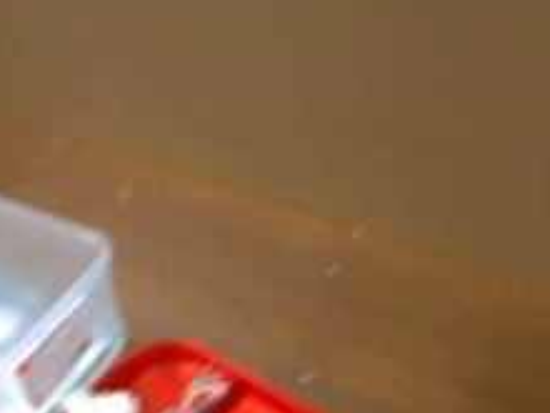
Operator: Distance of pixel (63, 11) from camera < 350 millimetres?
(A) No
(B) Yes
Robot: (A) No
Operator: the depth at pixel (151, 41)?
(A) 215 millimetres
(B) 1540 millimetres
(C) 415 millimetres
(D) 799 millimetres
Robot: (D) 799 millimetres
Operator: From this vantage point, how far off is pixel (236, 399)?
(A) 650 millimetres
(B) 1279 millimetres
Robot: (A) 650 millimetres
Operator: Along the viewing direction, how far away is pixel (536, 203)?
(A) 680 millimetres
(B) 1006 millimetres
Robot: (A) 680 millimetres
Operator: How far would I have to move to get from pixel (341, 321) to pixel (388, 183) in a straight line?
(A) 40 millimetres
(B) 137 millimetres
(C) 74 millimetres
(D) 21 millimetres
Robot: (B) 137 millimetres
Operator: Pixel (513, 81) or pixel (388, 183), which one's closer?
(A) pixel (513, 81)
(B) pixel (388, 183)
Robot: (A) pixel (513, 81)
Operator: I need to know if pixel (341, 321) is closer than 320 millimetres to the camera.
(A) Yes
(B) No
Robot: (B) No
Operator: How far is it from pixel (536, 203) over to pixel (513, 81)?
(A) 40 millimetres
(B) 114 millimetres
(C) 67 millimetres
(D) 23 millimetres
Robot: (B) 114 millimetres
